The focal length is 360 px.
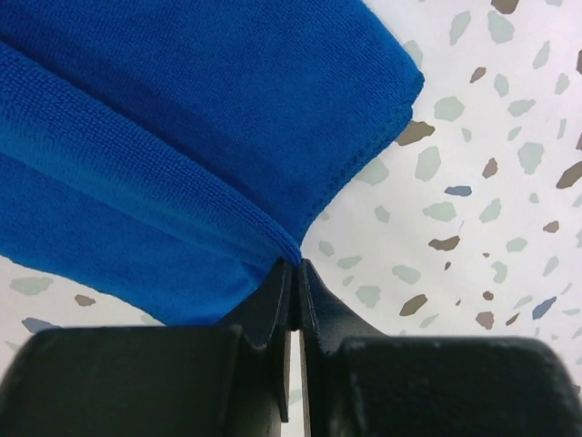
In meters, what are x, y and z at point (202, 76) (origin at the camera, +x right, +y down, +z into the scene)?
(-0.040, -0.061, 0.147)

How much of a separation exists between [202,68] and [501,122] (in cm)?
14.8

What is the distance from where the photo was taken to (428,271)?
0.220 metres

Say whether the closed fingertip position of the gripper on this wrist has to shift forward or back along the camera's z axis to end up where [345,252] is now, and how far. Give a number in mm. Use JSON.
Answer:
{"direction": "forward", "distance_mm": 54}

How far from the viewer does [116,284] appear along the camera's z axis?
0.595 ft

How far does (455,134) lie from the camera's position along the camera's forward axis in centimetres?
18.0

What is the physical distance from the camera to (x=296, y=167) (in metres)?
0.169

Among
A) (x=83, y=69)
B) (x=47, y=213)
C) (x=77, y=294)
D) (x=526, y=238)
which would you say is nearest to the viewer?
(x=83, y=69)

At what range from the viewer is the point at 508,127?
0.599 feet

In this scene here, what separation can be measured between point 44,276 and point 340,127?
16.6 cm

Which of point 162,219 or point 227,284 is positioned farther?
point 227,284

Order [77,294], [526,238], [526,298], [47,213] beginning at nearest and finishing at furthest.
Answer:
[47,213], [77,294], [526,238], [526,298]

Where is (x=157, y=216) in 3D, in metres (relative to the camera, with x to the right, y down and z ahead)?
(-0.062, -0.003, 0.159)

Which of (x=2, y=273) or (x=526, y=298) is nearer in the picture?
(x=2, y=273)

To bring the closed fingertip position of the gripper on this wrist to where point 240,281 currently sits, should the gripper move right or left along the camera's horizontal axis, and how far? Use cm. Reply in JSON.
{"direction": "left", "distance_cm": 2.9}

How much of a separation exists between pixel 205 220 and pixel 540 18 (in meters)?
0.175

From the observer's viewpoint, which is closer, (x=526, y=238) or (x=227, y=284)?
(x=227, y=284)

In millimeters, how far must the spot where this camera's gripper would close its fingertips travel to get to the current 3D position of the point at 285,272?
26

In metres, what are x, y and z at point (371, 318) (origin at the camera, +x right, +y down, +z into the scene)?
(0.047, 0.061, 0.231)

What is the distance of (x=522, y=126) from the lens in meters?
0.184

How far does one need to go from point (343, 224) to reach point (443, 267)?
0.075m

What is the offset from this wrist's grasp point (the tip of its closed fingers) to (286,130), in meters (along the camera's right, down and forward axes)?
(-0.004, -0.060, 0.012)

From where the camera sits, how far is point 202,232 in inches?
6.37

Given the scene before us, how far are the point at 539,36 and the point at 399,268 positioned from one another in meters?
0.134

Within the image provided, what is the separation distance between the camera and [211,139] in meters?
0.159

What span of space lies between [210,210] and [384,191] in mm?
91

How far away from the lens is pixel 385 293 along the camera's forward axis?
8.77 inches
